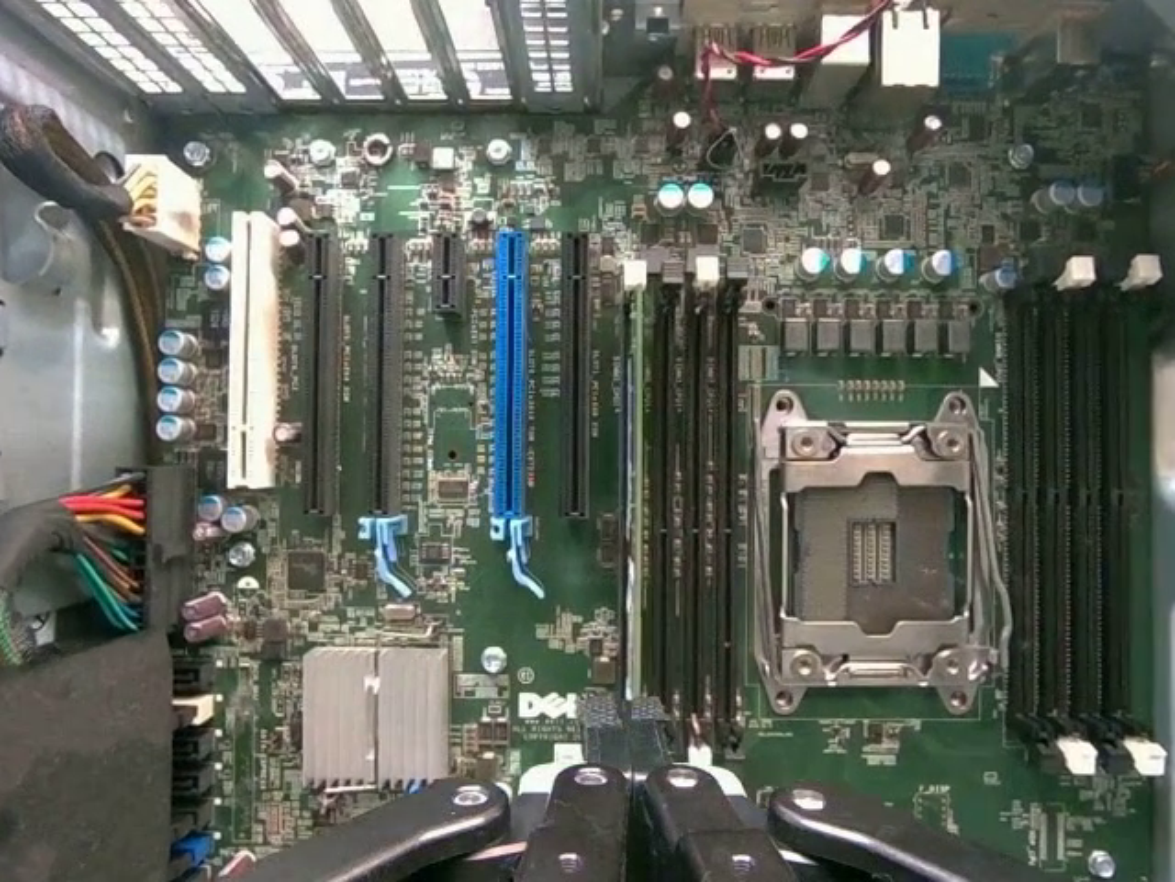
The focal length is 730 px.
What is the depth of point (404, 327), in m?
0.24
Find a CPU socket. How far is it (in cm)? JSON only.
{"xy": [874, 531], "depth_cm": 23.3}
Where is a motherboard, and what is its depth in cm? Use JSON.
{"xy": [724, 408], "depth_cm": 23.4}
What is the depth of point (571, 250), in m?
0.23
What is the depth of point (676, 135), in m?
0.23
